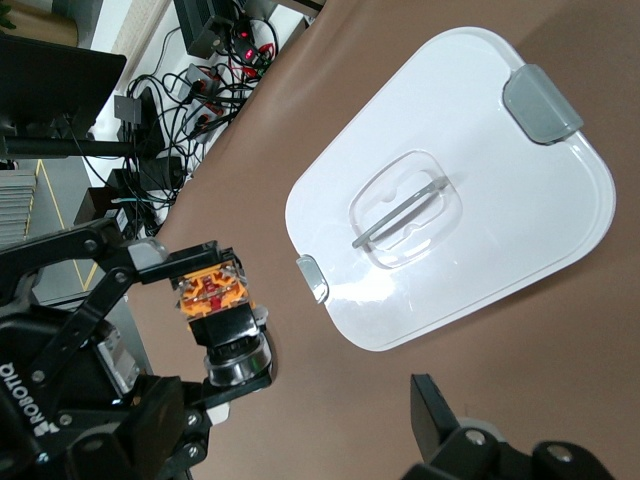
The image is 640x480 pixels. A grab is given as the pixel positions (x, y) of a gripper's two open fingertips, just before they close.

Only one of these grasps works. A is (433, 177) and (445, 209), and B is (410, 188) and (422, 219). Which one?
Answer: B

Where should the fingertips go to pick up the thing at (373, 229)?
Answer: [[389, 208], [404, 230]]

